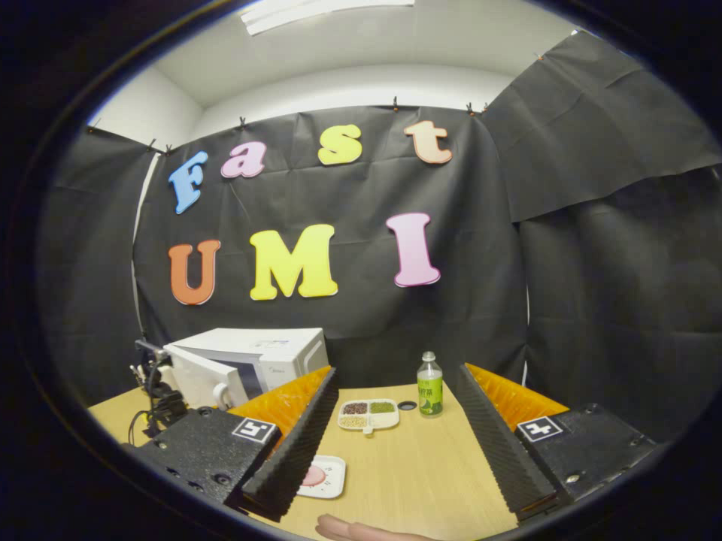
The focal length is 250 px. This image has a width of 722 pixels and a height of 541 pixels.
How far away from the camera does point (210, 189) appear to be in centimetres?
90.9

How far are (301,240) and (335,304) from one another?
0.305m

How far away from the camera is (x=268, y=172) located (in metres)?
0.923

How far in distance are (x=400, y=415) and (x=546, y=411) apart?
0.573 metres

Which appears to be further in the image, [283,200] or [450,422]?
[283,200]

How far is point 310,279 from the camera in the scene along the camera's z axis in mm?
873

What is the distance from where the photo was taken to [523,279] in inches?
32.11

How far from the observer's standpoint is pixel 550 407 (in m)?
0.066

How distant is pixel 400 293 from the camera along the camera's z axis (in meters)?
0.836

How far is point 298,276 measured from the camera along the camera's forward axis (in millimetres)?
879

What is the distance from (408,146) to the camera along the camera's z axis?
914 millimetres

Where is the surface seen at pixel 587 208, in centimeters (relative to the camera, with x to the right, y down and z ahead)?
(65.5, -21.9, 45.2)

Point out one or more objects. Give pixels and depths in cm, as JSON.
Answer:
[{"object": "microwave", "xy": [267, 350], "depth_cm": 50.7}]

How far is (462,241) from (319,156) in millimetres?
718

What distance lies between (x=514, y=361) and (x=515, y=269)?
44.3cm

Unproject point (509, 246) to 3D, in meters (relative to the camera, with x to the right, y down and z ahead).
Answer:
(0.588, -0.112, 0.833)

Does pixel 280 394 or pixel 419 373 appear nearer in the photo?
pixel 280 394
